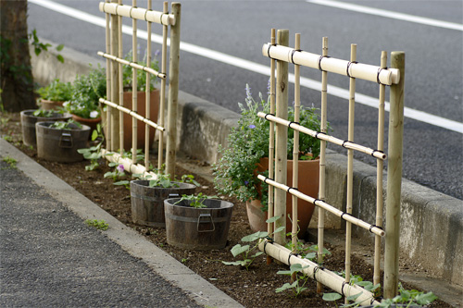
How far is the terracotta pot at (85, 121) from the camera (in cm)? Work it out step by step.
Edges: (71, 117), (101, 119)
True size ~ 25.7 cm
Size in the image = sqrt((101 - 71)**2 + (119 - 117)**2) = 30 px
Focal length ~ 1340 px
Distance = focal length * true size / size in the image = 1340 * 25.7 / 30 = 1147.9 cm
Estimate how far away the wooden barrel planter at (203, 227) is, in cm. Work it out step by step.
Edges: (165, 223), (230, 223)
True size ~ 36.3 cm
Size in the image = 230 - 165 = 65 px
Distance = focal length * true size / size in the image = 1340 * 36.3 / 65 = 748.3 cm
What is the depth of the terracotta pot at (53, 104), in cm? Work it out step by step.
Edges: (39, 103), (62, 106)
True size ~ 20.8 cm
Size in the image = sqrt((62 - 39)**2 + (106 - 103)**2) = 23 px
Distance = focal length * true size / size in the image = 1340 * 20.8 / 23 = 1211.8 cm
